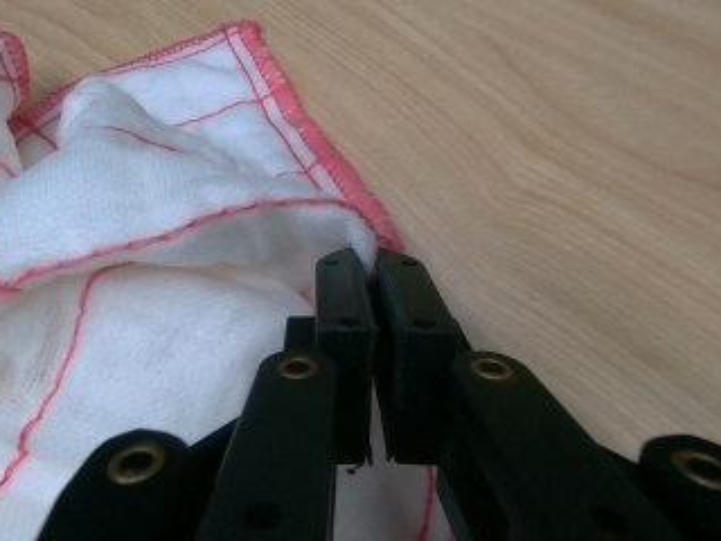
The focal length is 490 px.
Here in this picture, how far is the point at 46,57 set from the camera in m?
0.190

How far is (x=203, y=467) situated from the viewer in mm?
61

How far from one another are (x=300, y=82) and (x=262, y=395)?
0.143m

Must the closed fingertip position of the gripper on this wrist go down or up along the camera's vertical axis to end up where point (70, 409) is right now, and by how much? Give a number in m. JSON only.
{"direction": "down", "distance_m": 0.023}

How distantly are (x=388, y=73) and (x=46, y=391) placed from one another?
14.8 cm

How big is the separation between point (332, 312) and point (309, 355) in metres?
0.010

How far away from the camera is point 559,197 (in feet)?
0.497

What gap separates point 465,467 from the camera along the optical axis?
7.2 cm

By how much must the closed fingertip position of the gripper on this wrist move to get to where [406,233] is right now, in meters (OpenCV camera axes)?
(0.015, -0.017, 0.034)

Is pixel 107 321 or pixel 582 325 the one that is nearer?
pixel 107 321

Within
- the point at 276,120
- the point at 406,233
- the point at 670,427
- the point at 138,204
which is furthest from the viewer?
the point at 276,120

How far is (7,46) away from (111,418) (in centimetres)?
14.4

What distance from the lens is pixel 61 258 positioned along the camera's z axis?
88mm

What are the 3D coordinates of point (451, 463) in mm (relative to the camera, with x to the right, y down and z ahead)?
(14, 29, 76)

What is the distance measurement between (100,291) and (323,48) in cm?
12.8

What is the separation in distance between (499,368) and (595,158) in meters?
0.111

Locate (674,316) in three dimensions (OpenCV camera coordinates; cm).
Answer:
(8.1, 1.2, 13.3)

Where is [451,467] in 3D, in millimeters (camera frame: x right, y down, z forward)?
(14, 30, 76)

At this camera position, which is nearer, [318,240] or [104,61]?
[318,240]

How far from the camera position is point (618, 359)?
128mm

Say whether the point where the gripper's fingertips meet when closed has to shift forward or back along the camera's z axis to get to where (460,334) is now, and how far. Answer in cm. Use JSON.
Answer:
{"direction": "back", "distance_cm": 3.4}

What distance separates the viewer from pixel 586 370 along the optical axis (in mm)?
127

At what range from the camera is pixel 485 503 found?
0.217 feet

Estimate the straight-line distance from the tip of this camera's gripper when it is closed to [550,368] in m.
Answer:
0.054

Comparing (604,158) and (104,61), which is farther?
(104,61)

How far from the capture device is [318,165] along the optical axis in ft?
0.520

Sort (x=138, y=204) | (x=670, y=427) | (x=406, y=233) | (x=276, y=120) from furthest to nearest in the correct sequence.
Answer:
(x=276, y=120), (x=406, y=233), (x=670, y=427), (x=138, y=204)
